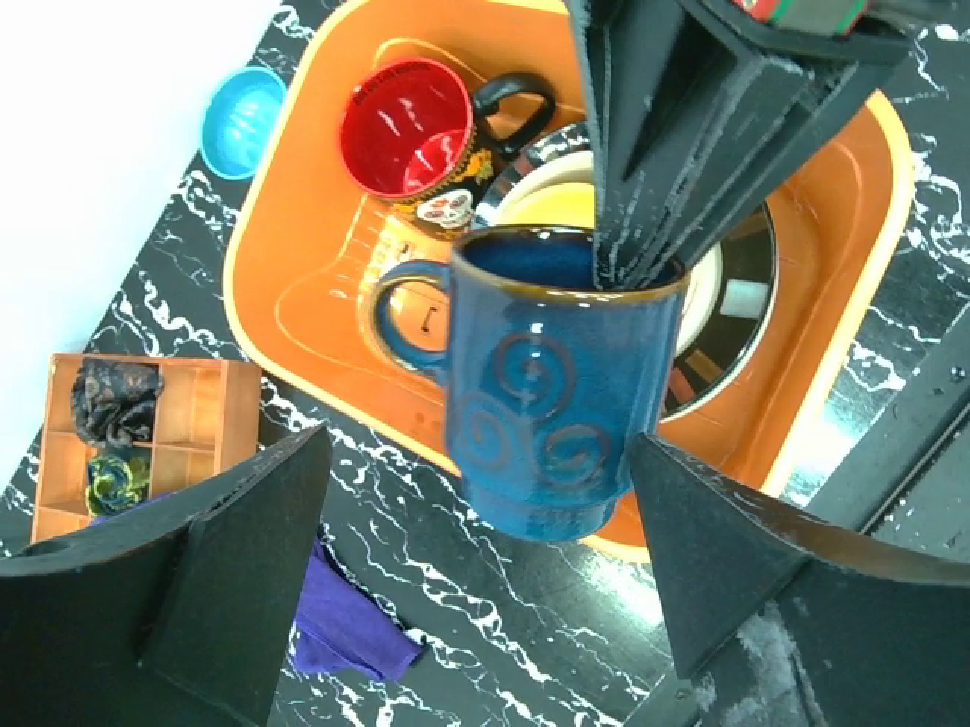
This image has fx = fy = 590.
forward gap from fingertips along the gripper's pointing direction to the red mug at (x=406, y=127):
373 mm
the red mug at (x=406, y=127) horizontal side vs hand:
left
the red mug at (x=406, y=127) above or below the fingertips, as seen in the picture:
above
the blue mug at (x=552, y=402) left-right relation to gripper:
right
